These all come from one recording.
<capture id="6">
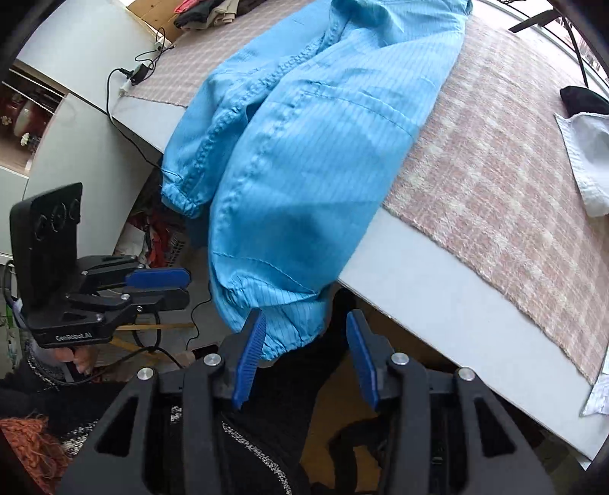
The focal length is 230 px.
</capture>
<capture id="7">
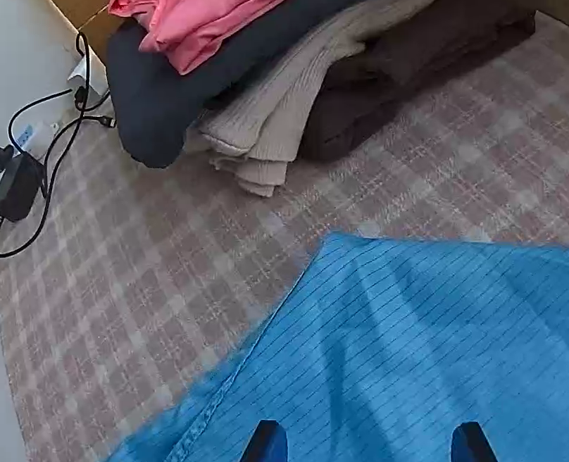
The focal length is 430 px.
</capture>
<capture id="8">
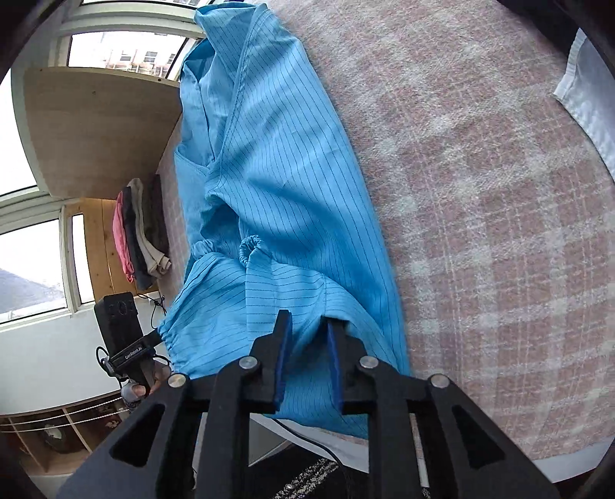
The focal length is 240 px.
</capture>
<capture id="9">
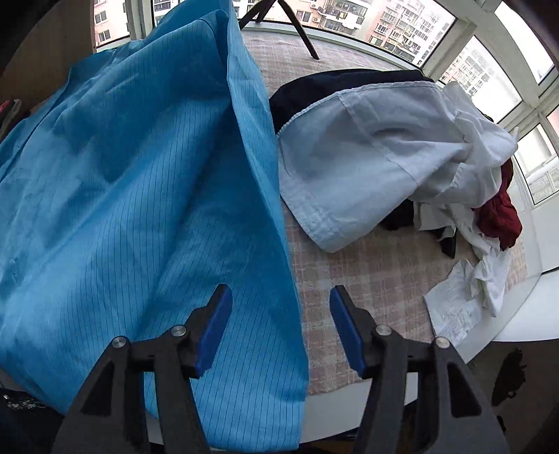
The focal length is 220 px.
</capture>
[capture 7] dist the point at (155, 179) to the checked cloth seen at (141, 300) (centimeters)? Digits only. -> 11.5
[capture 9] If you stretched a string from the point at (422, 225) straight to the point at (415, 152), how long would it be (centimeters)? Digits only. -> 8.6
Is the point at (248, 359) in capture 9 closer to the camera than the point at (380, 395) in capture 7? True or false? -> True
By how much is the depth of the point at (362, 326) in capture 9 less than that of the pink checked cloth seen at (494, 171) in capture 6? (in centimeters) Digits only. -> 7.9
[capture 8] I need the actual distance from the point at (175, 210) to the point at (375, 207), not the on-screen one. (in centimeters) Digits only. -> 47.4
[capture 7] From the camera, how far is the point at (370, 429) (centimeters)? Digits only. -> 20.3
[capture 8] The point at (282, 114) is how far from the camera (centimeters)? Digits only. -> 18.0
